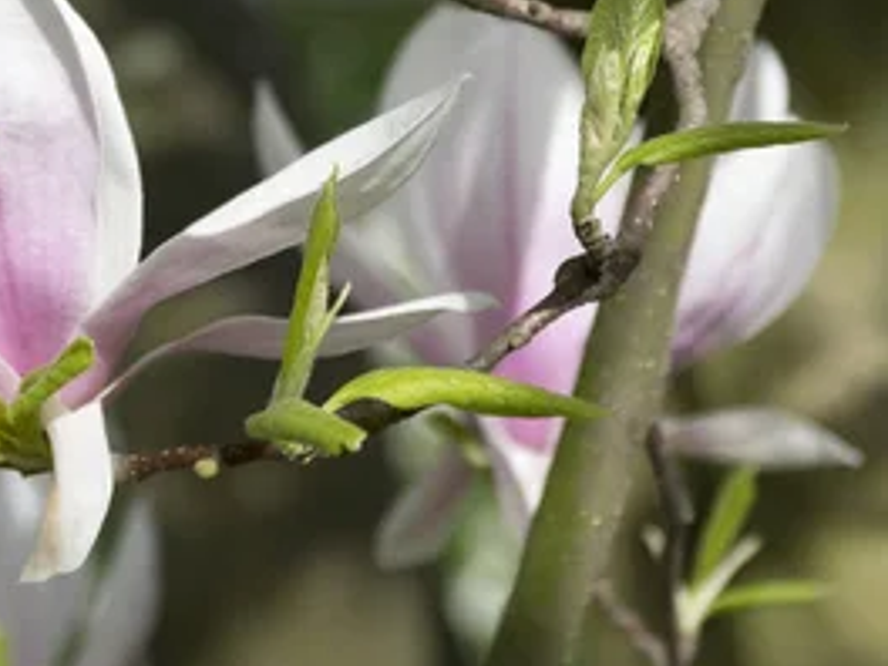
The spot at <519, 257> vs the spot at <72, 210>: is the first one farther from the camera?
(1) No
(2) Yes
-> 2
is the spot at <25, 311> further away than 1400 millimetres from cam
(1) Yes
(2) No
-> 2
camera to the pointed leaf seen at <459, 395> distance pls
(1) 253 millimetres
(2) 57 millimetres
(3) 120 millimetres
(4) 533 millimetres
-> 4
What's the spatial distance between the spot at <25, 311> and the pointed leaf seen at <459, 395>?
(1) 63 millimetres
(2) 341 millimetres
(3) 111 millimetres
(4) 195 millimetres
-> 1
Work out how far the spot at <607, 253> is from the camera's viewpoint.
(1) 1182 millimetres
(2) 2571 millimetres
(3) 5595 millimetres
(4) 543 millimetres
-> 4
